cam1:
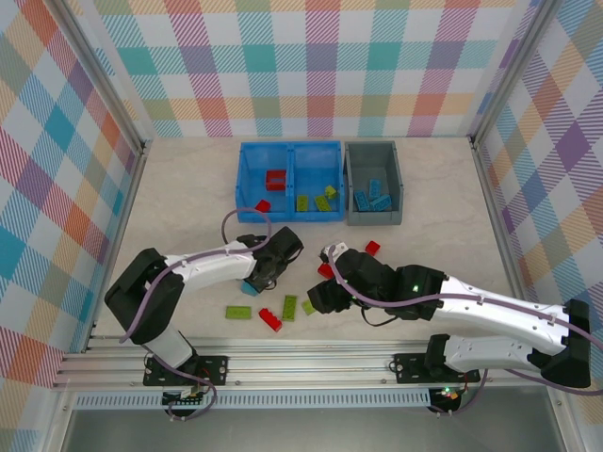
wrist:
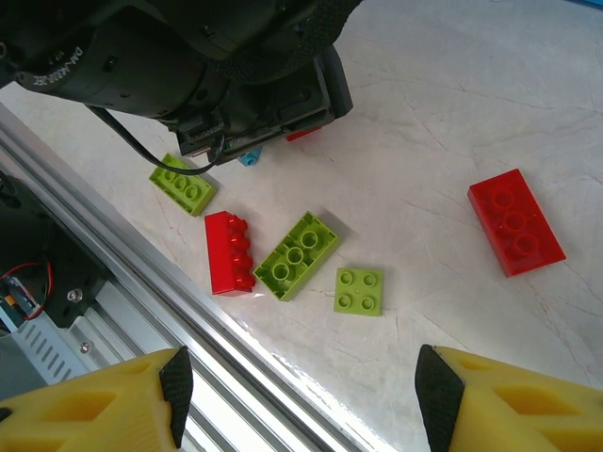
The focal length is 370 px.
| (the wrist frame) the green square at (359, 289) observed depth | 256mm |
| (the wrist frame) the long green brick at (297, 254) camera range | 283mm |
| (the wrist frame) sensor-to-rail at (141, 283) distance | 339mm |
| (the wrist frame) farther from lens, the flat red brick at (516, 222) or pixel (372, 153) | Pixel (372, 153) |
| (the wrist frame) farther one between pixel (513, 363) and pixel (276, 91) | Pixel (513, 363) |
